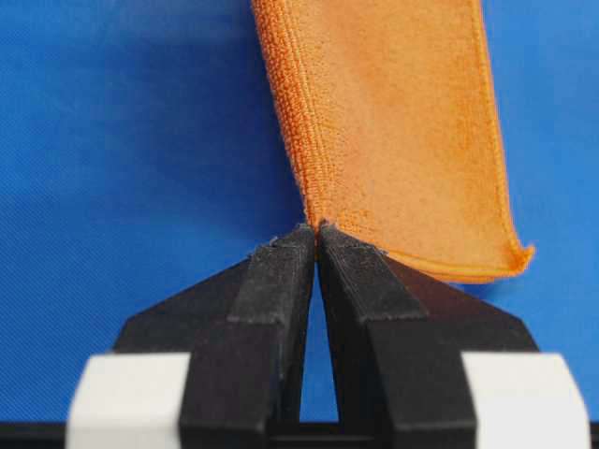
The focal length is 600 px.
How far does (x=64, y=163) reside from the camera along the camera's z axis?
27.1cm

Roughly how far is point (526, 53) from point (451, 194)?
0.091 metres

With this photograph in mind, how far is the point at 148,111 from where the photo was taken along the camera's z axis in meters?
0.275

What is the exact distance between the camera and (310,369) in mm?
265

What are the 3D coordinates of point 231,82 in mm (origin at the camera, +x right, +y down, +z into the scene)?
(-27, -65, 278)

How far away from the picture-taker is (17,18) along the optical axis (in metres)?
0.279

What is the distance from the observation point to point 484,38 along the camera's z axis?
0.277 metres

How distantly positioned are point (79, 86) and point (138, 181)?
5.4cm

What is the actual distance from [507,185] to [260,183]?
116 millimetres

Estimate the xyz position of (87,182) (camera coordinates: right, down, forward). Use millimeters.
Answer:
(-91, -17, 270)

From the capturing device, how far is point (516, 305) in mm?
271

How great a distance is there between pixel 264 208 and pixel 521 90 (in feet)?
0.450

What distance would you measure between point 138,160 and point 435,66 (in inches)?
5.55

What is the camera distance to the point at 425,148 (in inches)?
10.08

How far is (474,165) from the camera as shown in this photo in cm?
26.4

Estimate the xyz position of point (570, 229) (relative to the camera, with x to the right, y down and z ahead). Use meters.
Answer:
(0.132, 0.004, 0.278)

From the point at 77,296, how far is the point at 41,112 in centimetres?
8.7

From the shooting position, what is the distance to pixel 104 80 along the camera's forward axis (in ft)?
0.907
